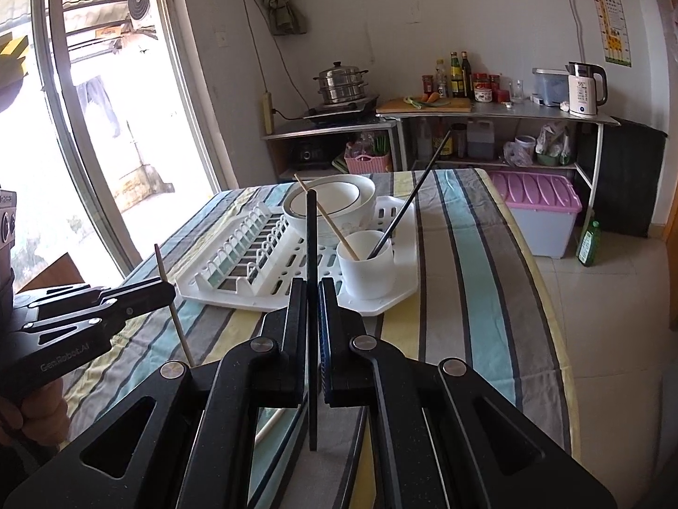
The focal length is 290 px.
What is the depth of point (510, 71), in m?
1.134
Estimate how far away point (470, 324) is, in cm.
27.5
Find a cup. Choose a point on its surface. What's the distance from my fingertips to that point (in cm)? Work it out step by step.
Where the fingertips would meet: at (310, 293), depth ~ 12.9 cm
Cup: at (369, 279), depth ~ 32.6 cm
Forward = object depth - fingertip depth = 32.6 - 12.9 = 19.7 cm
Right of the fingertips ~ 7.0 cm
Down from the fingertips ~ 4.0 cm
Straight-line distance = sqrt(forward**2 + right**2 + down**2) = sqrt(19.7**2 + 7.0**2 + 4.0**2) = 21.3 cm
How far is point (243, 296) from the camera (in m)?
0.400
